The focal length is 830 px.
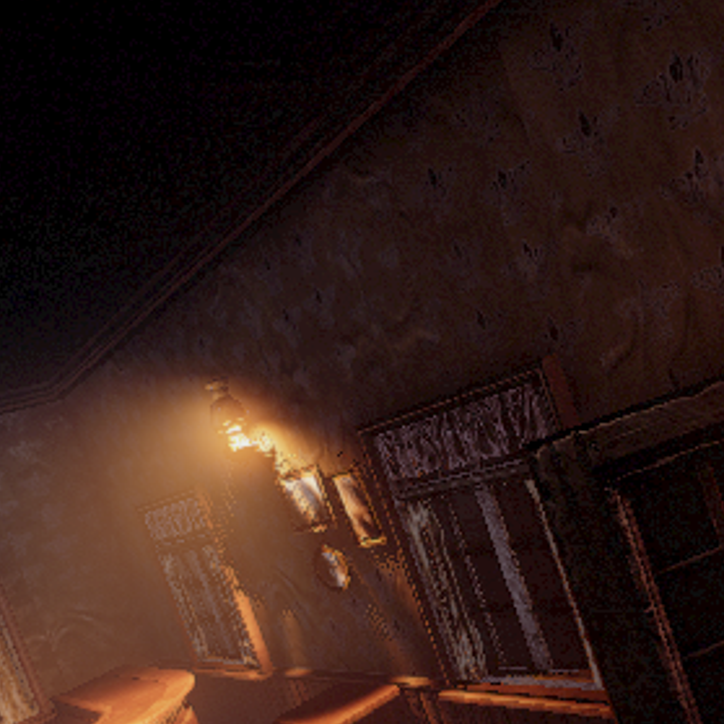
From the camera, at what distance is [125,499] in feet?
27.5

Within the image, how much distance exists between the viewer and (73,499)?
29.1 feet

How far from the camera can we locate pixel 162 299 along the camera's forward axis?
6.31 m

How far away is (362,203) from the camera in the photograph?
14.3 feet

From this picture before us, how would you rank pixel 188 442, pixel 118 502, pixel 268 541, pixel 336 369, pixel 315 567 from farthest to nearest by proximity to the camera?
pixel 118 502, pixel 188 442, pixel 268 541, pixel 315 567, pixel 336 369

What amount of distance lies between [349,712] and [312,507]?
1.31m

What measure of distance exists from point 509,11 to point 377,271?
145cm

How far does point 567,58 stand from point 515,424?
5.14 ft

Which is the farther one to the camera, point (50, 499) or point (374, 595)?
point (50, 499)

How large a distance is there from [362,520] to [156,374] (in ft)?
8.77

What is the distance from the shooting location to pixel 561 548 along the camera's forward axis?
253 cm

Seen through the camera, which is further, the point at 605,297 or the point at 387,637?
the point at 387,637

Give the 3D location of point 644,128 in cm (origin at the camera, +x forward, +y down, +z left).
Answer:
(296, -82, -101)

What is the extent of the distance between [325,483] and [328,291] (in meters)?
1.27

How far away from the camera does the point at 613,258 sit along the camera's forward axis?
3170 millimetres

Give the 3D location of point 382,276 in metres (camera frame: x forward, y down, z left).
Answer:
(4.35, -0.42, -0.13)

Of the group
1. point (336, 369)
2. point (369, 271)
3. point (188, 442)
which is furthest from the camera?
point (188, 442)

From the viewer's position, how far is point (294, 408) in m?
5.38

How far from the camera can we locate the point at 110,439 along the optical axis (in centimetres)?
826

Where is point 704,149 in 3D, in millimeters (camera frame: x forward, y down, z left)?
(2784, -713, -1167)

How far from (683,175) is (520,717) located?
9.46ft

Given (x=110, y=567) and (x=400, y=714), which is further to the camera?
(x=110, y=567)

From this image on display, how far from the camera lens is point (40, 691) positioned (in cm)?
814
